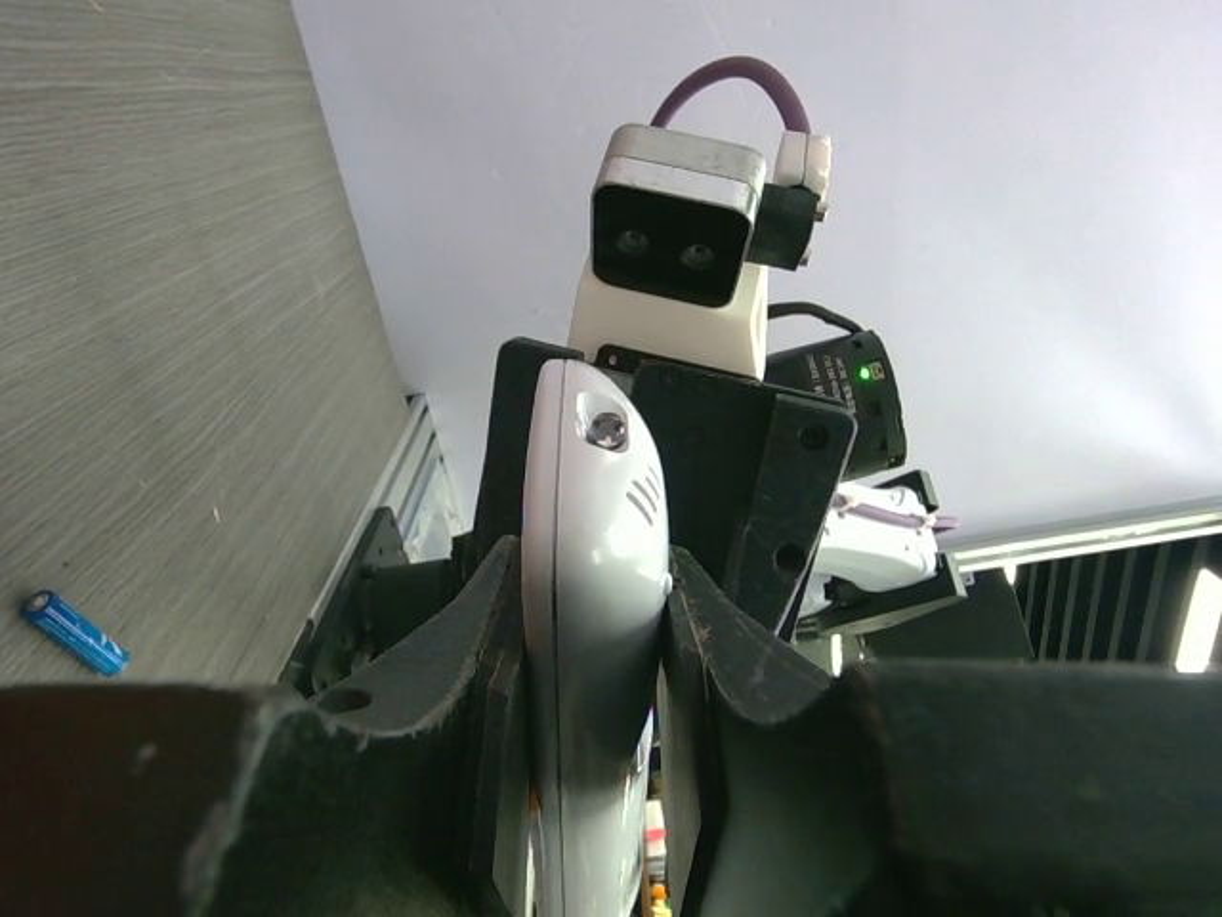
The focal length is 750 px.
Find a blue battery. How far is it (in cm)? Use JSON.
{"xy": [44, 610], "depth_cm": 24.0}
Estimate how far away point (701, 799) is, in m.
0.068
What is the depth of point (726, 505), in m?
0.201
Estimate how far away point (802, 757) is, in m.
0.044
